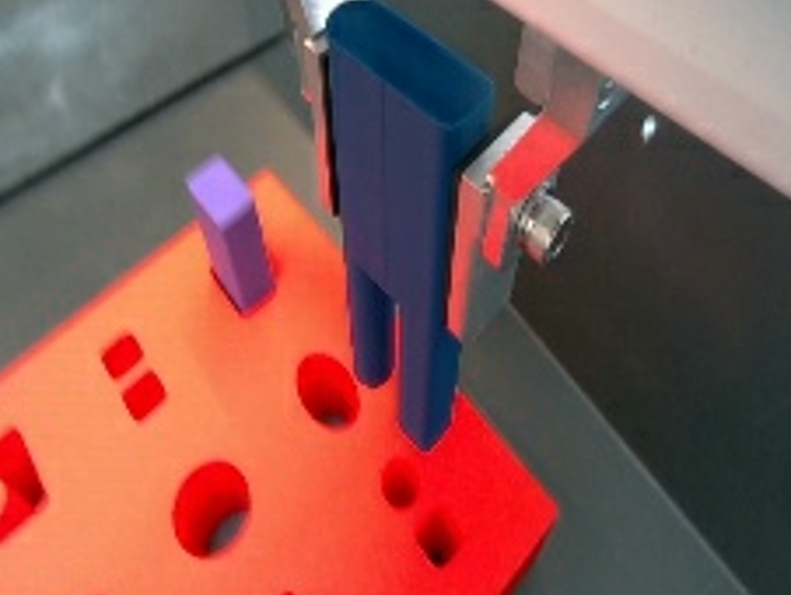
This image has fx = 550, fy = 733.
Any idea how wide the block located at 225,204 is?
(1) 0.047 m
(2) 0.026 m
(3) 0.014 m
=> 2
